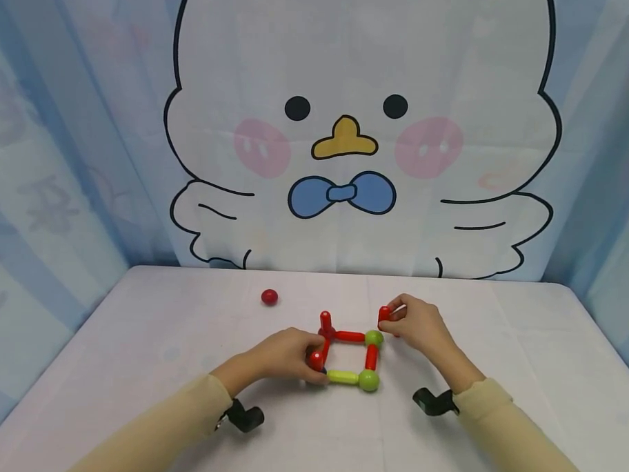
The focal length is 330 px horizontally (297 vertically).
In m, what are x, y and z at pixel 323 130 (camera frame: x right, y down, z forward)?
(0.015, -0.200, 0.579)

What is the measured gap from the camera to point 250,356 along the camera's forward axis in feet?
1.54

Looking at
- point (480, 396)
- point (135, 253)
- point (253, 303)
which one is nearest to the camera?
point (480, 396)

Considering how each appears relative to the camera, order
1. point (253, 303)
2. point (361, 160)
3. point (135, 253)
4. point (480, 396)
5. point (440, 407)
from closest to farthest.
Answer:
point (480, 396) → point (440, 407) → point (361, 160) → point (253, 303) → point (135, 253)

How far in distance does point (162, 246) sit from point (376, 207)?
0.50m

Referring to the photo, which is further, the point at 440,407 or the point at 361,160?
the point at 361,160

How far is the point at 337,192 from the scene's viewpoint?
66.9cm

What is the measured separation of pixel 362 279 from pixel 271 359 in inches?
13.13

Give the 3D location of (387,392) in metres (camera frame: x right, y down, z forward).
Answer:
(0.117, 0.278, 0.533)

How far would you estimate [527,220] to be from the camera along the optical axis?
0.64m

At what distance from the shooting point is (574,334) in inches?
24.35

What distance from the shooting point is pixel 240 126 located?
589 mm

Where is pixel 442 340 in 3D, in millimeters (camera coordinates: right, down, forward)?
(174, 157, 453)

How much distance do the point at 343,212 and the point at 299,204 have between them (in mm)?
96

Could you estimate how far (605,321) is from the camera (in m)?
0.62

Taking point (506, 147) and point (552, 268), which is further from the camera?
point (552, 268)

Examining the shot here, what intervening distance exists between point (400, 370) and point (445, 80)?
523 millimetres

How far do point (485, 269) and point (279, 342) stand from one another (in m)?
0.49

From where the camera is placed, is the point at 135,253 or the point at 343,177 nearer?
the point at 343,177

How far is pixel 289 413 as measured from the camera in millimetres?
508

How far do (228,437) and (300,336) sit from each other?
7.27 inches

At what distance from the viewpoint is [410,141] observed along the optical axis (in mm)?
581

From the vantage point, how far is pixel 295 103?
536 millimetres
